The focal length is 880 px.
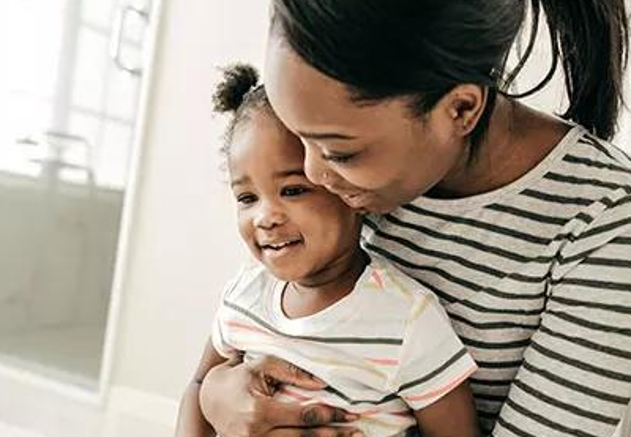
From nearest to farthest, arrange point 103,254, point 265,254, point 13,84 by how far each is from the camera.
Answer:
1. point 265,254
2. point 13,84
3. point 103,254

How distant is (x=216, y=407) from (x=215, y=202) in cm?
130

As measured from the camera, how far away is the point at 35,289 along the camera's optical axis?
325 cm

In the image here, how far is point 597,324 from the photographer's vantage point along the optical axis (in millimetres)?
759

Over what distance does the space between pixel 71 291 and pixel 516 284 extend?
113 inches

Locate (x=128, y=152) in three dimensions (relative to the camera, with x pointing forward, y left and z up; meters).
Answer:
(3.32, 0.70, 0.25)

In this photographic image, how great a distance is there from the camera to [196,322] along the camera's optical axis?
2.15 meters

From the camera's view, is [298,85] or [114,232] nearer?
[298,85]

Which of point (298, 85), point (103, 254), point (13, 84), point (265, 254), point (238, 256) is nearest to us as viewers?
point (298, 85)

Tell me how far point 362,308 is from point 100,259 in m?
2.85

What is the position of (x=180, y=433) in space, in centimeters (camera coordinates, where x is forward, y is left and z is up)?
(97, 15, -24)

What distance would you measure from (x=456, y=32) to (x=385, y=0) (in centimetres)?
7

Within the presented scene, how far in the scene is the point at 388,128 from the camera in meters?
0.72

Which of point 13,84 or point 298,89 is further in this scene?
point 13,84

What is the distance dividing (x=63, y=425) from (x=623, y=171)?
1934mm

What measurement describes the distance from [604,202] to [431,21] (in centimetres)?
24

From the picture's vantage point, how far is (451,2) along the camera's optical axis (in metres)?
0.68

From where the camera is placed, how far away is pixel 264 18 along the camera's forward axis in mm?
2115

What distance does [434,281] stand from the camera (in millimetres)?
872

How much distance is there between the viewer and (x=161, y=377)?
2184 millimetres

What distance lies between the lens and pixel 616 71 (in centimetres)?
88

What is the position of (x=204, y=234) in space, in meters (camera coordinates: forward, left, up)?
(2.16, 0.27, -0.04)

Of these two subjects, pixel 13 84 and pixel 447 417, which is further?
pixel 13 84
